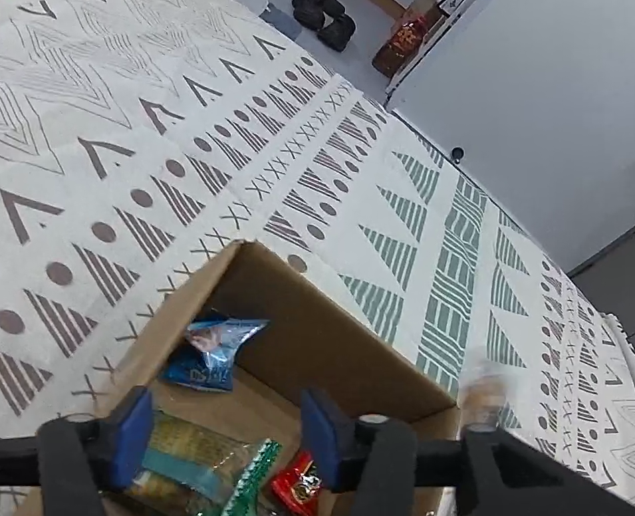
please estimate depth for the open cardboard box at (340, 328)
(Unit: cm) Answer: 25.1 cm.
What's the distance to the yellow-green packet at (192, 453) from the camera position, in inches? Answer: 8.2 in.
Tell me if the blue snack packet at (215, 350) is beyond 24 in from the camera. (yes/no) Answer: No.
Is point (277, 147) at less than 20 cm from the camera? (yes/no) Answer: No.
